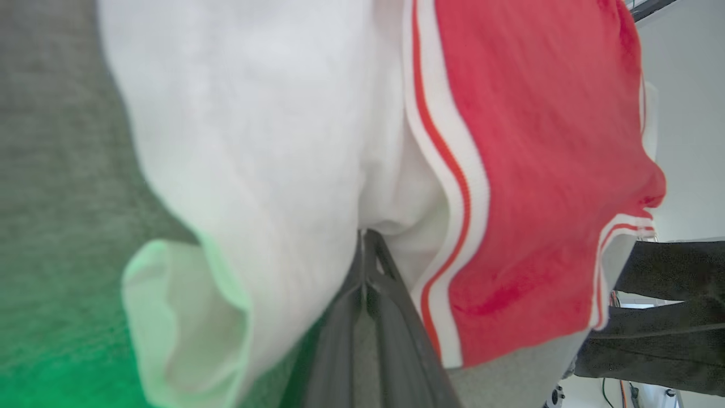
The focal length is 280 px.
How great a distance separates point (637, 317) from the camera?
63.2 cm

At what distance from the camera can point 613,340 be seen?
25.38 inches

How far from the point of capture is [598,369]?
65.7cm

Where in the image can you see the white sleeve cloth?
(254, 141)
